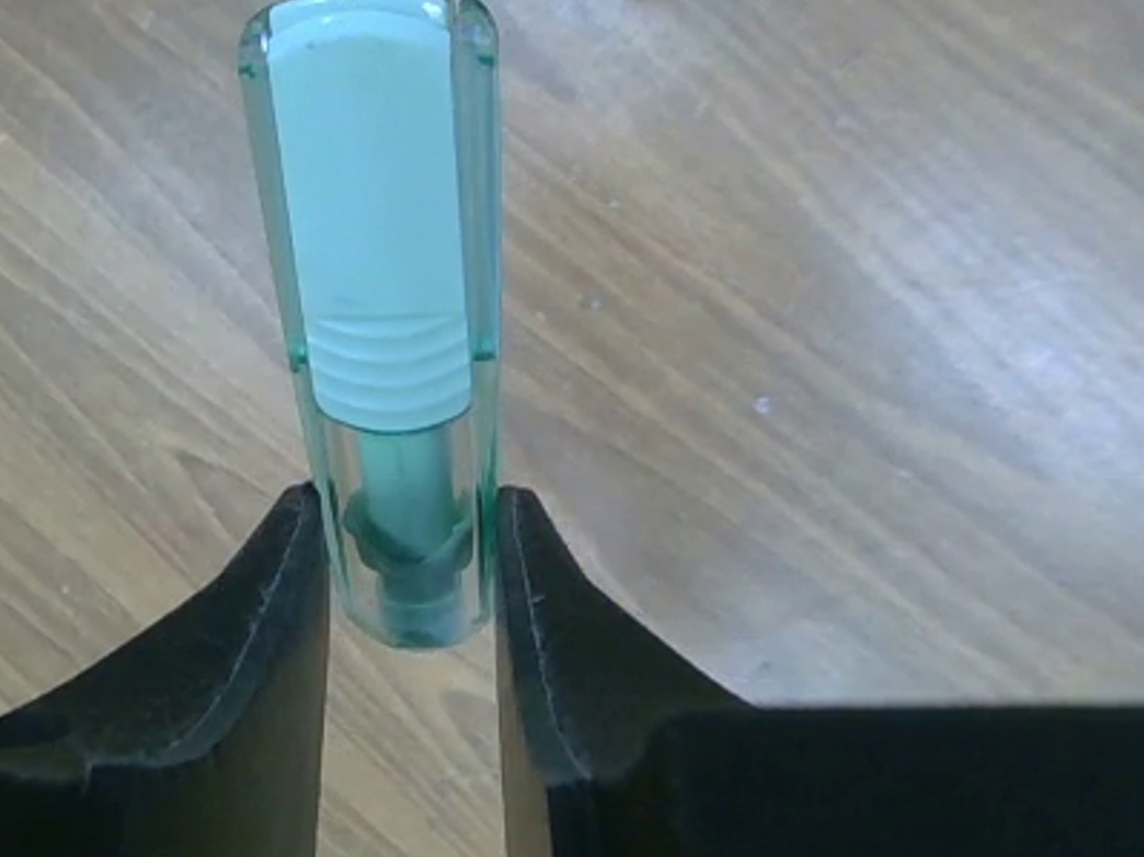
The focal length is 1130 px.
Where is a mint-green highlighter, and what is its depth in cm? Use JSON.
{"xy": [374, 73], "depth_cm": 10.6}
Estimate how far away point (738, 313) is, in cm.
25.3
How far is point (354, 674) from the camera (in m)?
0.29
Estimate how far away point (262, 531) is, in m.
0.13
